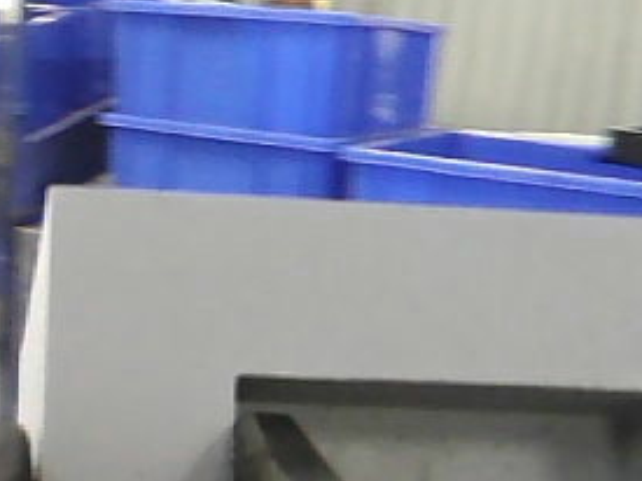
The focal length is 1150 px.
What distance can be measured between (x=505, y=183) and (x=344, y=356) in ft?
3.935

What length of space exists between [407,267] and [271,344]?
19 millimetres

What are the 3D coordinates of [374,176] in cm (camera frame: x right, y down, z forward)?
(6.1, -7.5, 138.8)

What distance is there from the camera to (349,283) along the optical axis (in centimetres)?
13.6

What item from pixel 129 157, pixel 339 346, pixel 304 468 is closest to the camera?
pixel 304 468

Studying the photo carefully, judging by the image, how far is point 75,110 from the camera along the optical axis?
1.681m

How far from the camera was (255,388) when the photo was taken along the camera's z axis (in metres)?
0.132

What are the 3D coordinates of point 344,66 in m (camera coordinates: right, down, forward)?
(0.028, -0.219, 1.479)

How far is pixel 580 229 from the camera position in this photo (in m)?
0.148

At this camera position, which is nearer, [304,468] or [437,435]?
[304,468]

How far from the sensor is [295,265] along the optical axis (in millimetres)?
134

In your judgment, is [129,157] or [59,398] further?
[129,157]

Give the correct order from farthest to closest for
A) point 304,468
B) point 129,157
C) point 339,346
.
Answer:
point 129,157
point 339,346
point 304,468

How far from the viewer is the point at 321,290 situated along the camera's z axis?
5.29 inches

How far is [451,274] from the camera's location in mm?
141

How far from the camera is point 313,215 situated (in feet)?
0.452

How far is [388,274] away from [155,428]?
0.113 ft

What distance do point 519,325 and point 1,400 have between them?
4.738 ft

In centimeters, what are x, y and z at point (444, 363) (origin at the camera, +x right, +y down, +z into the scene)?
(1.4, 1.4, 14.1)

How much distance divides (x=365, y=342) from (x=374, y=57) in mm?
1470

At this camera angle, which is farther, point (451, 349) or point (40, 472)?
point (451, 349)

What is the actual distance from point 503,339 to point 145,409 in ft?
0.149

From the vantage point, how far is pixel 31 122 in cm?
154.0
